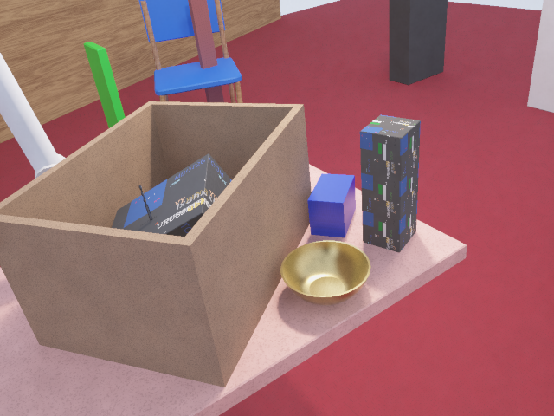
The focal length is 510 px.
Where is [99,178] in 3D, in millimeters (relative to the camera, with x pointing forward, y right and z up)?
(812, -283, 46)

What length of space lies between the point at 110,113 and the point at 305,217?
143.5 cm

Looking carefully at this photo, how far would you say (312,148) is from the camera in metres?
2.810

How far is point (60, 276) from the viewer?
63.3cm

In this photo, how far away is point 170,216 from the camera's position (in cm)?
71.8

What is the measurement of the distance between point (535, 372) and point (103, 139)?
1.297 m

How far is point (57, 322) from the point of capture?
27.25 inches

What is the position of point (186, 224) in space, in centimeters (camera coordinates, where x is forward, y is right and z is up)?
(68.3, -12.1, -2.3)

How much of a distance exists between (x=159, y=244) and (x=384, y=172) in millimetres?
380

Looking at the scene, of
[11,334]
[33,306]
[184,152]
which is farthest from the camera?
[184,152]

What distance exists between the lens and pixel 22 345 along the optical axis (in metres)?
0.744

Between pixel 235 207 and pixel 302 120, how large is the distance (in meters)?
0.276

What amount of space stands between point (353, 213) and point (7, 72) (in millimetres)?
605

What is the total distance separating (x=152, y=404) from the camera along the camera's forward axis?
0.629 m

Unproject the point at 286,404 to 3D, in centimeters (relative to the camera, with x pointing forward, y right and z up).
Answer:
(141.9, 2.5, -54.7)

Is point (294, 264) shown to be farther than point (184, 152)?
No

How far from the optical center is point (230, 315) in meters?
0.636

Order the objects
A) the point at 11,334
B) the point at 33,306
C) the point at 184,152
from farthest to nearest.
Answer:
the point at 184,152, the point at 11,334, the point at 33,306

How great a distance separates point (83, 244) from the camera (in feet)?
1.913

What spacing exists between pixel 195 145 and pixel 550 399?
1.142 meters

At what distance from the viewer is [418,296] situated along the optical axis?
5.657 ft

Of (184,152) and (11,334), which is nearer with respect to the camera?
(11,334)
